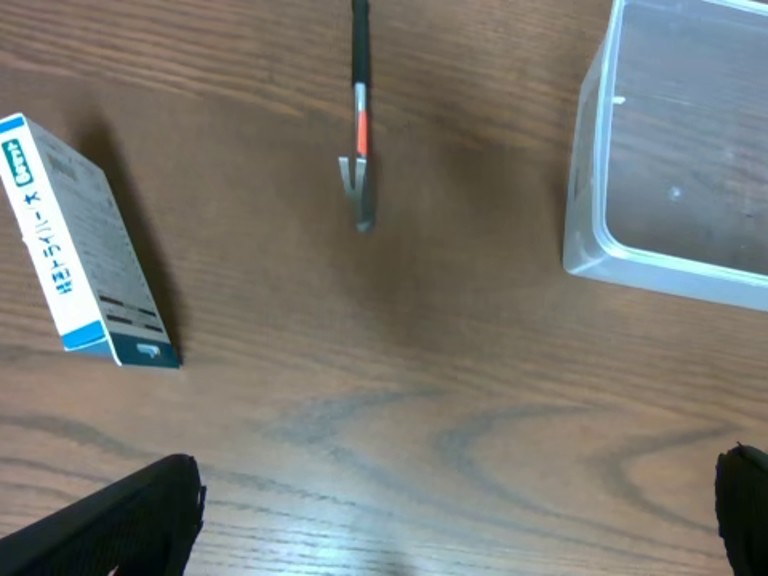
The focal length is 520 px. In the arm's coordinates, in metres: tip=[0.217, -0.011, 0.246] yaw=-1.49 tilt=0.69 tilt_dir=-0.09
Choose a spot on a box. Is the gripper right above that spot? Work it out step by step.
Box: pixel (84, 240)
Going straight down, the gripper lands at: (403, 426)
Gap right in the image: about -0.179 m
Gap up in the image: about 0.098 m
Image right, in the arm's axes = (cos(yaw), sin(yaw)) = (cos(-1.49), sin(-1.49)) = (0.081, -0.997)
Image up, in the arm's axes = (-sin(yaw), cos(yaw)) = (0.997, 0.081)
Move = gap right * image right + gap up * image up = -0.179 * (0.081, -0.997) + 0.098 * (0.997, 0.081) = (0.083, 0.186) m
Goal = tip + move = (0.217, -0.011) + (0.083, 0.186) = (0.300, 0.175) m
Distance to move = sqrt(0.083^2 + 0.186^2) = 0.204 m
Lined up (within 0.02 m)? 0.204 >= 0.02, so no
